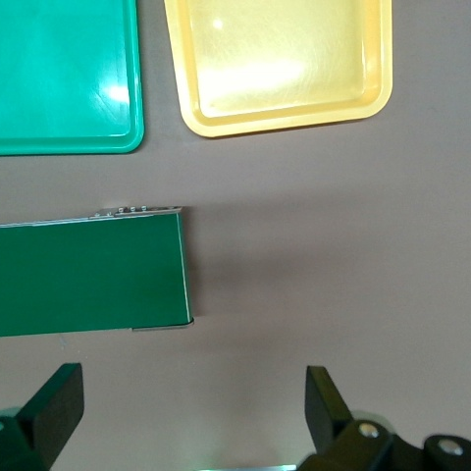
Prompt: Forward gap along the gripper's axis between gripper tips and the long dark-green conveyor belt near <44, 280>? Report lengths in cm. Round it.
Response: 32 cm

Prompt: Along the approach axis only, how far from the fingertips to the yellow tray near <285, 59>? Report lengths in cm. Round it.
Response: 35 cm

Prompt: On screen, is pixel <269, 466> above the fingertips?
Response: no

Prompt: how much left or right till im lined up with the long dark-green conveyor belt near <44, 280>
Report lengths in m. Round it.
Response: left 0.22 m

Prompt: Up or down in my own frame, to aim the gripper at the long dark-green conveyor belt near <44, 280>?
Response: down

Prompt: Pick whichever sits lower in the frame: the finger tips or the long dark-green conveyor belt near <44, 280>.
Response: the finger tips

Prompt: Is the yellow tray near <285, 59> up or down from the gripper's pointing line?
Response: up

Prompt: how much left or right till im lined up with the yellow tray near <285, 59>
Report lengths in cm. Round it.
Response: right 9 cm

